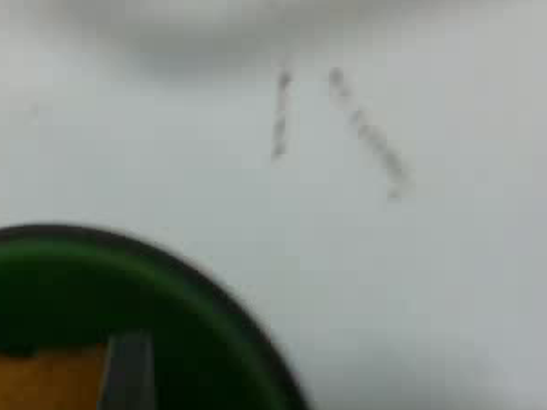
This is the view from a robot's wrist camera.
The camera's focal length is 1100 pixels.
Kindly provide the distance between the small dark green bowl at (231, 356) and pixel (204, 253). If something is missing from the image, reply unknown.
50 millimetres.
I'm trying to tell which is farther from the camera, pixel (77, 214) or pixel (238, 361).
Pixel (77, 214).
